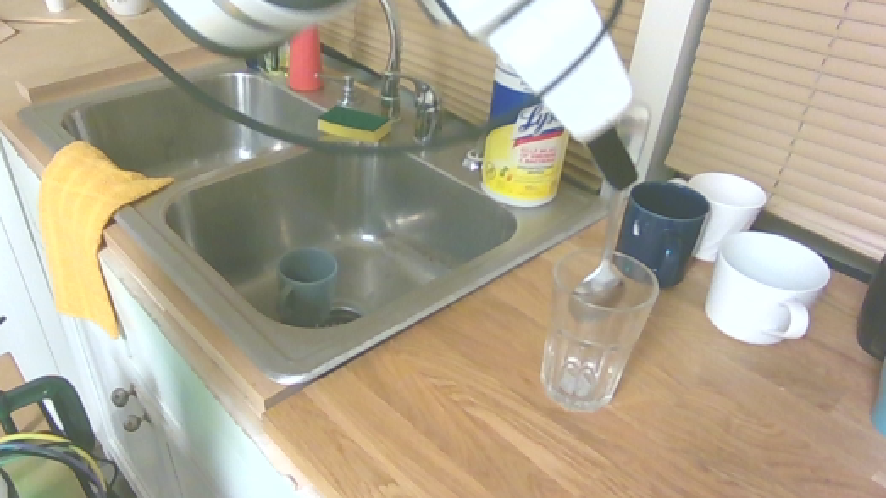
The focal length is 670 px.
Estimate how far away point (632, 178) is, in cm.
45.3
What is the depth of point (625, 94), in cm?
33.3
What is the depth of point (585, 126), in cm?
34.2
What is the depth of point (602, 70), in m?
0.33
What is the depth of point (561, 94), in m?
0.33
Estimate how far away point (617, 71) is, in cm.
32.5
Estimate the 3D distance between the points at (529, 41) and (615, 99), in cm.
5.3
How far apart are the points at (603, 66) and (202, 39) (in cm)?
23.4
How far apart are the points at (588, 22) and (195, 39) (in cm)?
23.1
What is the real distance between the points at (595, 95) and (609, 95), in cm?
0.7
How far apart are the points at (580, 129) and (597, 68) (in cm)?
3.2
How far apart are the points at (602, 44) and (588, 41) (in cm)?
0.7
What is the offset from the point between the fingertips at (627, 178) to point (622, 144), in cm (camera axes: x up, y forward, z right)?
1.9, -2.6, -1.4
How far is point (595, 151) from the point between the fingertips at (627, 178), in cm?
4.3
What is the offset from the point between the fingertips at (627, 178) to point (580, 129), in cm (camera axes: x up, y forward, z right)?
0.9, -11.7, -7.3
